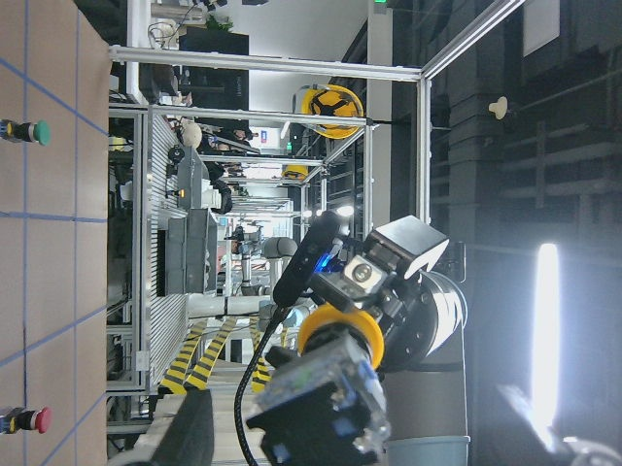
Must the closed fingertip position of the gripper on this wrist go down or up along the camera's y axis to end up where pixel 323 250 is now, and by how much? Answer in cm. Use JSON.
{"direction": "up", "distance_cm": 4.6}

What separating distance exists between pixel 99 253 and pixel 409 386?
3.379 feet

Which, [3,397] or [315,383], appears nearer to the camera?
[315,383]

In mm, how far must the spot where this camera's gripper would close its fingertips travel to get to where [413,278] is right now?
182

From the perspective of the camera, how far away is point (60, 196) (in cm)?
93.5

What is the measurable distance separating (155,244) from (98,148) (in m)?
0.756

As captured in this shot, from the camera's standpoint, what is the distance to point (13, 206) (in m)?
0.742

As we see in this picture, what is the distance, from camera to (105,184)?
1.230 meters

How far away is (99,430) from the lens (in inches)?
47.26

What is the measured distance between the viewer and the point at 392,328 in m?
0.327

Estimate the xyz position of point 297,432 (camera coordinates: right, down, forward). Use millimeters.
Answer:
(-8, 105, 239)

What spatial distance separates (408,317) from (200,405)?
0.231 meters

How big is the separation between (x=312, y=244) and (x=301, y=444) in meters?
0.141

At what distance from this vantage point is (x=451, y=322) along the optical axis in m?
0.393

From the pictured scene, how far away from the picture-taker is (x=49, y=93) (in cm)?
86.5

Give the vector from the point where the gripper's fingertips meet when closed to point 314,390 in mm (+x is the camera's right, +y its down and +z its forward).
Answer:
(-12, 25, 78)

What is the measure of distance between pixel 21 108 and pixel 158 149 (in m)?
1.135

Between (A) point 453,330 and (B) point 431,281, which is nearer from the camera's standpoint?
(B) point 431,281

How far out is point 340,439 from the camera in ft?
0.773

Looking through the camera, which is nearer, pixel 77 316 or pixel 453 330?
pixel 453 330

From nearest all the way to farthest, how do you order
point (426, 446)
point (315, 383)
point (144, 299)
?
1. point (315, 383)
2. point (426, 446)
3. point (144, 299)

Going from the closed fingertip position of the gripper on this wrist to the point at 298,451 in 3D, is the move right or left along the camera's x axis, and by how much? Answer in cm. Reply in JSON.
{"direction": "left", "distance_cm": 2.0}

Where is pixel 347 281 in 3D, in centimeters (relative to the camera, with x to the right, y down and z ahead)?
(2.1, 2.9, 28.3)

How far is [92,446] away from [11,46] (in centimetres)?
95.0

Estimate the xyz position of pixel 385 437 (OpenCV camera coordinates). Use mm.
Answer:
(37, 105, 234)

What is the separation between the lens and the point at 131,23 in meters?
1.804

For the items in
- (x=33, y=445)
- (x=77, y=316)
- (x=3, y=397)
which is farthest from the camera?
(x=77, y=316)
